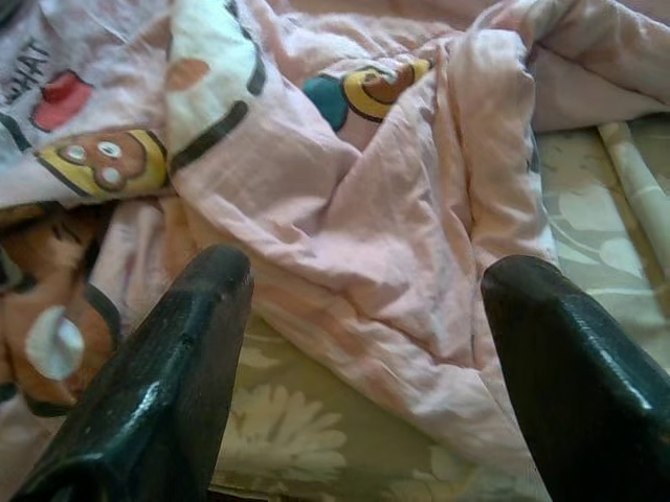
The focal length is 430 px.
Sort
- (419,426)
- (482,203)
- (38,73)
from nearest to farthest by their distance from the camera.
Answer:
(419,426)
(482,203)
(38,73)

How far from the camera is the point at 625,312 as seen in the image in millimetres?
253

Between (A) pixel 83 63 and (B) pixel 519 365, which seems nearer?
(B) pixel 519 365

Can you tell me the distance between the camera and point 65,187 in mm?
247

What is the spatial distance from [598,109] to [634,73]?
0.030m

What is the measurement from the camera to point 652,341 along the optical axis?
0.807 ft

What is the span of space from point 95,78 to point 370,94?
0.877 ft

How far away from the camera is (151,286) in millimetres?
267

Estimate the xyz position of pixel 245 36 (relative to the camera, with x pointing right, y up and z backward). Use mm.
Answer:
(-67, 151, -292)

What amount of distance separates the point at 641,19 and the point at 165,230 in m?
0.343

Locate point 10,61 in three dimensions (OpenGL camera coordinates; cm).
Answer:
(-30.3, 17.6, -38.2)

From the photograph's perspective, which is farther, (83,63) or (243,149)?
(83,63)

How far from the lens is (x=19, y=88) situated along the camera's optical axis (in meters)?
0.374

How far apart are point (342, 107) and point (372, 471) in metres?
0.244

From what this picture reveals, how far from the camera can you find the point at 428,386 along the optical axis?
0.233 m

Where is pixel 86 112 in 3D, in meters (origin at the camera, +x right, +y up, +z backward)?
(-0.182, 0.100, -0.298)

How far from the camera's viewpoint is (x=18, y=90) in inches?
14.71

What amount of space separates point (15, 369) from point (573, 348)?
27.1cm

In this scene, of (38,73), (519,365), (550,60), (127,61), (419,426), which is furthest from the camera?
(38,73)

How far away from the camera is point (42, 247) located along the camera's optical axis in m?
0.247

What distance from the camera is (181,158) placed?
249 millimetres
